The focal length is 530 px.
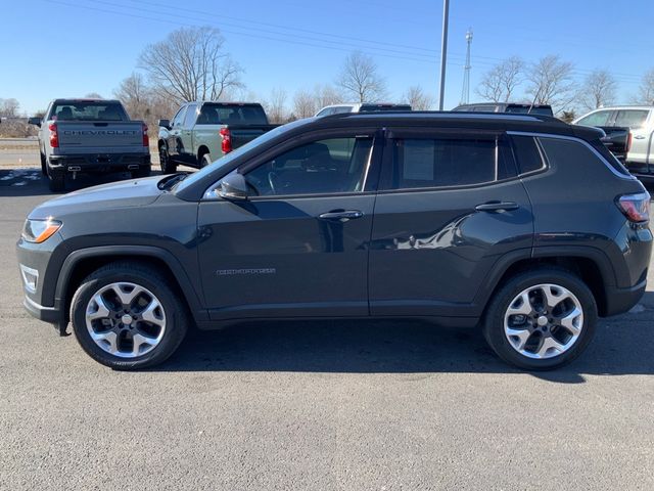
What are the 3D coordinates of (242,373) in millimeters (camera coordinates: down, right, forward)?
(913, -600, 3742)

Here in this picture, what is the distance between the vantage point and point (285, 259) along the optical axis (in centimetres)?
359

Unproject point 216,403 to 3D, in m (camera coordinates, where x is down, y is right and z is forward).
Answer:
(1.00, -0.70, 3.34)

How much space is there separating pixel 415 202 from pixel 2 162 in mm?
21303

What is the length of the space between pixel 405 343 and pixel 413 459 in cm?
153

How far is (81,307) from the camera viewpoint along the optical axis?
3.64 m

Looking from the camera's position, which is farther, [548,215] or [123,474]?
[548,215]

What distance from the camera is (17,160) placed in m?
21.2

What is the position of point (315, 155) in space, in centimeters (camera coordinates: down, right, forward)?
(-64, -8, 374)

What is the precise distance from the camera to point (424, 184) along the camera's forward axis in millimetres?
3676

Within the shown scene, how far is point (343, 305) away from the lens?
370cm

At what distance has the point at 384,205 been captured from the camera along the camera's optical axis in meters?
3.58

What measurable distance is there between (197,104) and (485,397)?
37.2 feet

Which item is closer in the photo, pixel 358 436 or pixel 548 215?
pixel 358 436

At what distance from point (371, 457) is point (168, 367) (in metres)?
1.74

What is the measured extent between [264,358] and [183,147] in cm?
1047

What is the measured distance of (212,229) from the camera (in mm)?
3553

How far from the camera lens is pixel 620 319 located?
479 centimetres

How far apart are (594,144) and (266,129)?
316 inches

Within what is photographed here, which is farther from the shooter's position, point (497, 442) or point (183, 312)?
point (183, 312)

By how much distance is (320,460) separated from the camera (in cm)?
278
